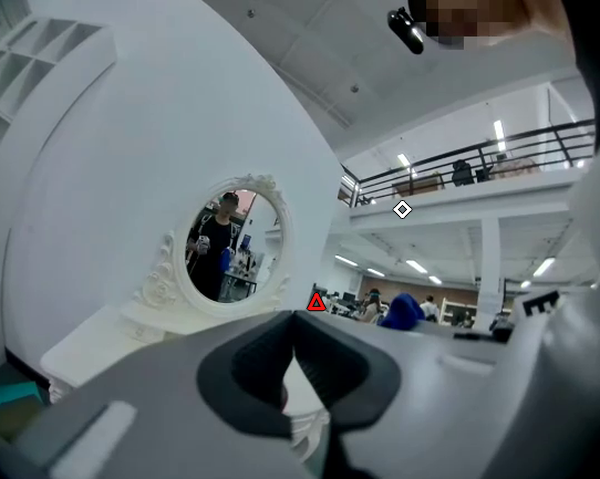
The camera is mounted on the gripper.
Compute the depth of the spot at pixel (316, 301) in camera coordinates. About 14.0 ft.
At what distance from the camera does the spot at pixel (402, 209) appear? About 8.5 ft.
